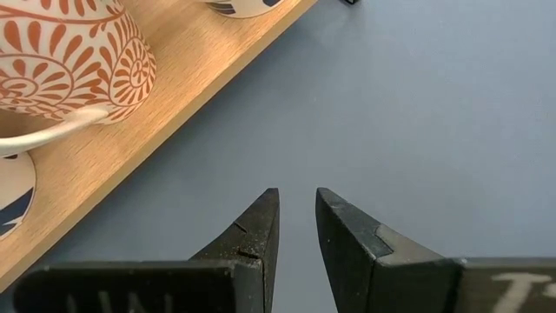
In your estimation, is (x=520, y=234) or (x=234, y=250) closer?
(x=234, y=250)

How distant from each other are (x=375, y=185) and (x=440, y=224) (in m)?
0.044

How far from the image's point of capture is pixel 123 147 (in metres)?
0.156

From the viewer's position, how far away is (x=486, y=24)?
0.188 meters

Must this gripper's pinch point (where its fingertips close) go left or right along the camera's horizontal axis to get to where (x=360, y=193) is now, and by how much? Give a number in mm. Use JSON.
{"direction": "right", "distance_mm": 43}

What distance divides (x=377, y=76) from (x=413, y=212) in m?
0.093

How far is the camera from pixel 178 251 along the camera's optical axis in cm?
19.5

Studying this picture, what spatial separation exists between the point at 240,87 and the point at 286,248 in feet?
0.390

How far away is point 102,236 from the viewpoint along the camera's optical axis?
207 mm

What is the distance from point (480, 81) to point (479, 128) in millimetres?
32

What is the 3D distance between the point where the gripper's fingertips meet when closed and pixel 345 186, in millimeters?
82

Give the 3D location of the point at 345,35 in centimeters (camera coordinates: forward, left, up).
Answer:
(20.4, -4.9, 8.8)

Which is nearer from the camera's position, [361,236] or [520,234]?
[361,236]

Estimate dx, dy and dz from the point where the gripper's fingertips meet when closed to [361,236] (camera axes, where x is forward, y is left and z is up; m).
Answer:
(-0.040, -0.010, -0.001)

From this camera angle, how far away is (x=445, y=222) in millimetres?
170

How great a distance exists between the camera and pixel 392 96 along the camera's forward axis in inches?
7.48

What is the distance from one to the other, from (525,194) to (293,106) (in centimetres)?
15.2

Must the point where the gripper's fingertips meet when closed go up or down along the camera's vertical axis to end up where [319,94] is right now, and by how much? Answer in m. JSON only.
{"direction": "up", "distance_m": 0.063}

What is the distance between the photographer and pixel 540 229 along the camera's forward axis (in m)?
0.162

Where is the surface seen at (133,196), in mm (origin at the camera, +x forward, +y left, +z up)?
(209, 107, -29)

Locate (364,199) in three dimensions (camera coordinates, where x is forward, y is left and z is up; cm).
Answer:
(18.0, -5.6, -2.7)

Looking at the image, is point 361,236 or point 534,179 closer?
point 361,236

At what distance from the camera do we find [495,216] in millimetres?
167

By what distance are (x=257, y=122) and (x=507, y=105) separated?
16.2cm

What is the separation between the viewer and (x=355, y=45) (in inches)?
7.91
